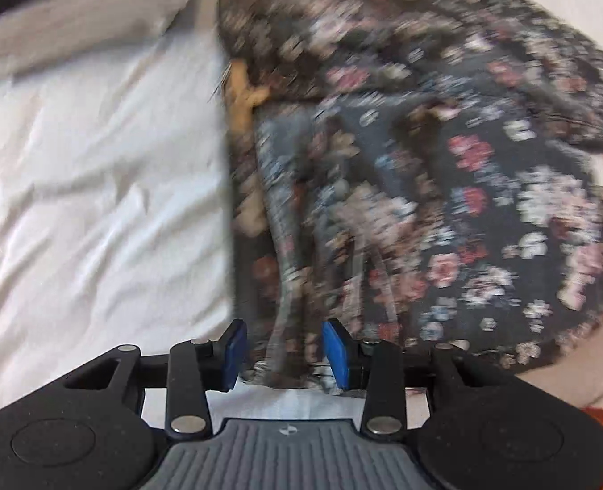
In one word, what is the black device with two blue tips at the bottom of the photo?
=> Gripper
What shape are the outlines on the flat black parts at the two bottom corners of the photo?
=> Round, like ovals
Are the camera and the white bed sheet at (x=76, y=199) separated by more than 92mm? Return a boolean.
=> True
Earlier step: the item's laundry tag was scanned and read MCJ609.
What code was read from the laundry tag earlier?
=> MCJ609
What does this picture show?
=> A black gripper with blue fingertips is held over a dark floral cloth lying on a wrinkled white sheet.
